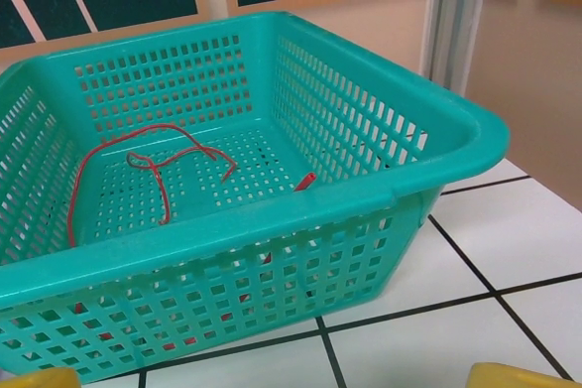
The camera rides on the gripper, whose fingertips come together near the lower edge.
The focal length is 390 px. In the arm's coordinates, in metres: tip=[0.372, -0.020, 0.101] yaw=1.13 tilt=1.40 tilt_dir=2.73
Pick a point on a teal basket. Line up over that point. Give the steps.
Teal basket: pixel (246, 232)
Spot straight below the gripper: below the picture
Gap right in the picture: about -0.006 m
Gap up in the picture: about 0.046 m
Picture right, in the arm's axes = (cos(yaw), sin(yaw)) = (cos(1.13), sin(1.13)) = (0.427, 0.904)
Picture up, in the arm's axes = (-sin(yaw), cos(yaw)) = (-0.904, 0.427)
Move = gap right * picture right + gap up * picture up = -0.006 * (0.427, 0.904) + 0.046 * (-0.904, 0.427) = (-0.044, 0.014) m
Target = tip + move = (0.372, -0.020) + (-0.044, 0.014) = (0.328, -0.006) m
Distance to move = sqrt((-0.044)^2 + 0.014^2) = 0.046 m
Lined up before the move (within 0.02 m)? 0.046 >= 0.02, so no
